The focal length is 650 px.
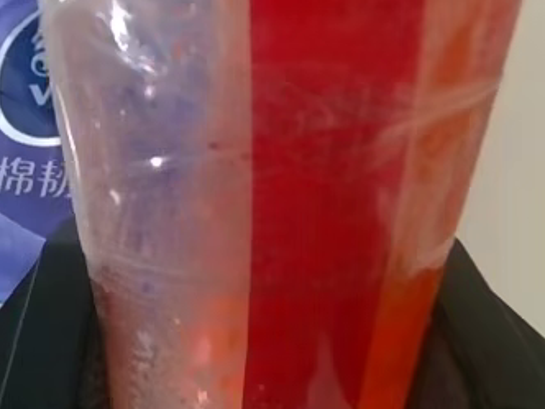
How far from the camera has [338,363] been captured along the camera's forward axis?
67mm

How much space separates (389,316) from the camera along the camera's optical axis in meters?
0.066

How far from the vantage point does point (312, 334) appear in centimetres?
6.4

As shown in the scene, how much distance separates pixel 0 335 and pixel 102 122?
2.4 centimetres

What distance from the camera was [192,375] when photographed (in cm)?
6.7

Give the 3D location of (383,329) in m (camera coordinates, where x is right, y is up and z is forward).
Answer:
(0.011, -0.012, 0.067)

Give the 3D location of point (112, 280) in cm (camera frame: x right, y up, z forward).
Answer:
(-1.6, -0.8, 6.6)

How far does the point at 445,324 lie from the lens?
68 millimetres

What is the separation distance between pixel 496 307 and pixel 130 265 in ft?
0.124

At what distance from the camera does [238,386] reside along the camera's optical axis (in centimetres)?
6.7

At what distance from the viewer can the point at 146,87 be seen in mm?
59

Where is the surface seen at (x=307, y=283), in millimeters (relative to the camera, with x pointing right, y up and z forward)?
(3, -7, 62)

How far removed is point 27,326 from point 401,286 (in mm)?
37

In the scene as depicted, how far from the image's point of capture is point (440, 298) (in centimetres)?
7.0

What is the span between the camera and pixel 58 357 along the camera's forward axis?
0.061 meters

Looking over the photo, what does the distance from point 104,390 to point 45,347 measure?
0.011m
